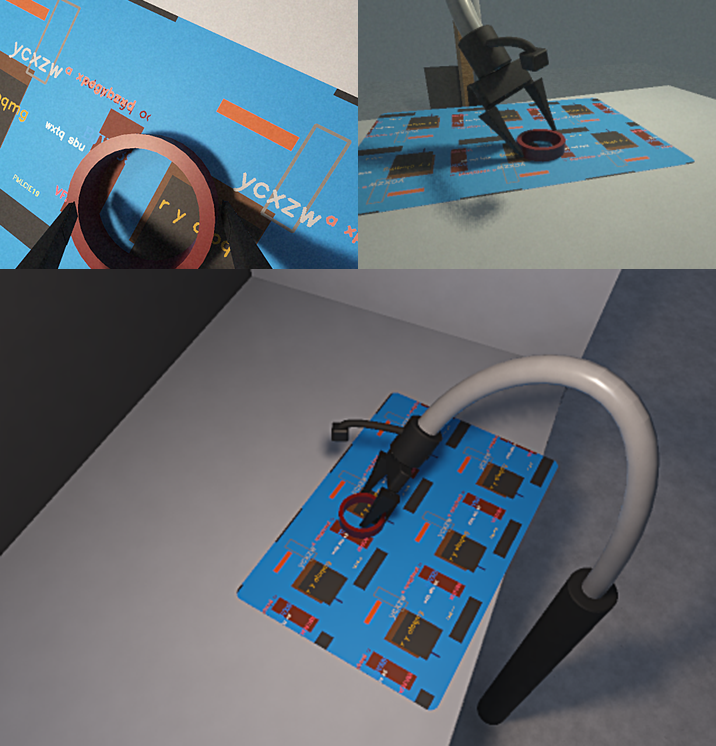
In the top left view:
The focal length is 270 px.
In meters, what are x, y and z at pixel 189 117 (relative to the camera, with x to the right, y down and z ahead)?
(0.007, -0.011, 0.173)

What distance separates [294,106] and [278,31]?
1.78 inches

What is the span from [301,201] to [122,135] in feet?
0.36

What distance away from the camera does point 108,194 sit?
186 mm

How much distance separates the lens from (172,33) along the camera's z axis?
0.18 metres

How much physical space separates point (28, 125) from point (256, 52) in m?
0.17

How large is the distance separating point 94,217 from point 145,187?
0.04 meters

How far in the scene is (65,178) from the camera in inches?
7.61

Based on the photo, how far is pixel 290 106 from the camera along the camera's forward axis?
0.524 ft

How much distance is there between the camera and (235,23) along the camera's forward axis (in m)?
0.17

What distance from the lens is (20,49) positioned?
20.3 centimetres

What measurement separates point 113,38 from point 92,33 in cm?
1.7

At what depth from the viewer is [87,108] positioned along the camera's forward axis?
190mm

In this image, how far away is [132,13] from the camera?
0.18 m

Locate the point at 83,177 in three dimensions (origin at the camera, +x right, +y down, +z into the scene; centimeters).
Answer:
(-5.9, 2.7, 16.3)

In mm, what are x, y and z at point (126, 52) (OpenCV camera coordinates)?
(-36, -56, 183)

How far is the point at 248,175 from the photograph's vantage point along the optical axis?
0.540 feet
